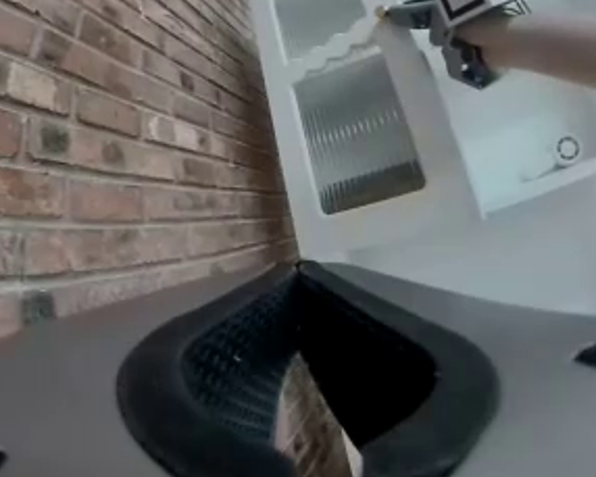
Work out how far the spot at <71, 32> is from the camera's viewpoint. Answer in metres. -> 0.288 metres
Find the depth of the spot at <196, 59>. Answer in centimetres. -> 54.8 centimetres
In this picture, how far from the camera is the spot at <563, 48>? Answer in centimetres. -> 20.9 centimetres
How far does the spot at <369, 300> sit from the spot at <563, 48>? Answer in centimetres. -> 32.1 centimetres
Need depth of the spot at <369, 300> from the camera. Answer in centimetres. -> 9.1 centimetres
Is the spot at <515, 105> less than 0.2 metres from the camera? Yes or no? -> no
